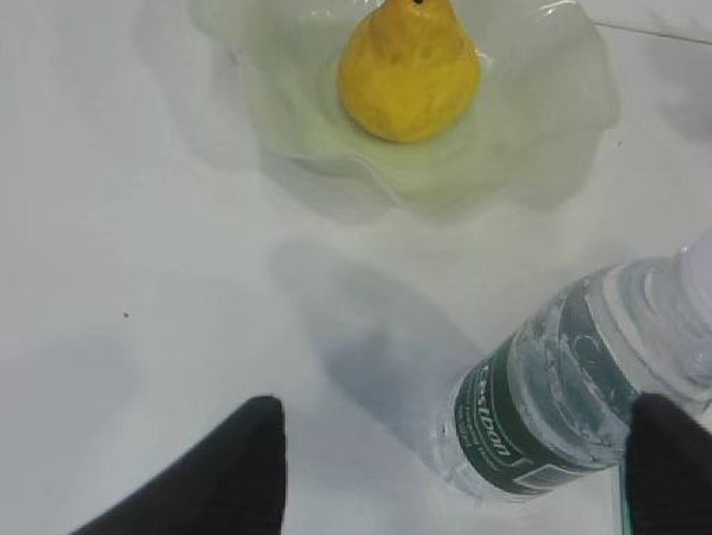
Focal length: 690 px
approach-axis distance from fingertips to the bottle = 3.1 inches.
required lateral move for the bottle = Right.
